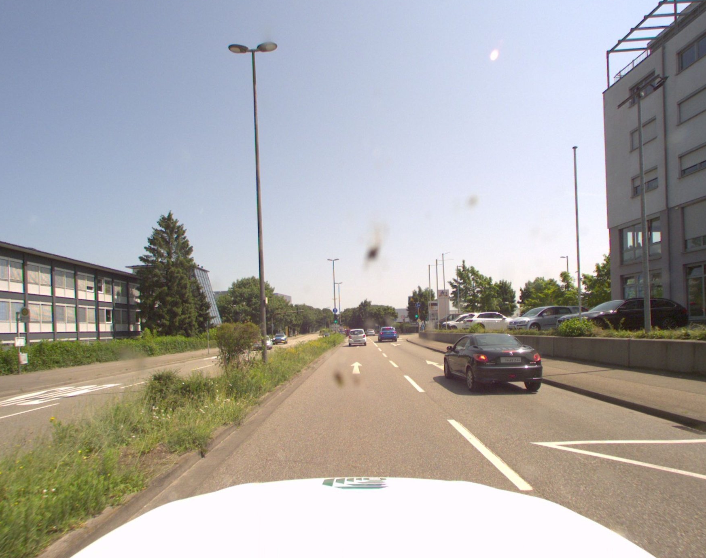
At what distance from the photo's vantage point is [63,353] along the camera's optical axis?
2163cm

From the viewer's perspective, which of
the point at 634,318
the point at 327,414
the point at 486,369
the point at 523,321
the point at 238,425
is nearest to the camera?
the point at 238,425

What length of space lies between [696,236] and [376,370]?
811 inches

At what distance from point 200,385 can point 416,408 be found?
4.00 meters

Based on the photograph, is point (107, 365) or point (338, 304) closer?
point (107, 365)

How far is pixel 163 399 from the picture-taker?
6379 millimetres

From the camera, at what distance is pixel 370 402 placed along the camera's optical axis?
311 inches

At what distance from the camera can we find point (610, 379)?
9535mm

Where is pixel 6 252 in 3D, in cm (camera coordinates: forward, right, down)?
(3371, -2962, -210)

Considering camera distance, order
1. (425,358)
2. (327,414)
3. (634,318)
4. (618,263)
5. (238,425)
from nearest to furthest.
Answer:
1. (238,425)
2. (327,414)
3. (634,318)
4. (425,358)
5. (618,263)

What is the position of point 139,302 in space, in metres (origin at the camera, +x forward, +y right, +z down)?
(54.11, -29.69, 3.37)

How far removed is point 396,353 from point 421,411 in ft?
57.2

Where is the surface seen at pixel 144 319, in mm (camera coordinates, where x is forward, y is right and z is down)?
(48394, -26038, 5065)

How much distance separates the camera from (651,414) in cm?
661

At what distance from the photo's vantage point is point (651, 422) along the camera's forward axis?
591 cm

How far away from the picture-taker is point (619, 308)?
1553 cm

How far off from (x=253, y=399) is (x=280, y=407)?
0.56m

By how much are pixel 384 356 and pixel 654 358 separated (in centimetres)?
1258

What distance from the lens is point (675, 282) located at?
23.1 metres

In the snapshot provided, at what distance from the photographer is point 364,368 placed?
14904 mm

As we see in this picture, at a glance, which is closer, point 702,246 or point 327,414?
point 327,414

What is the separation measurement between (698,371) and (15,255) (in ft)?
150
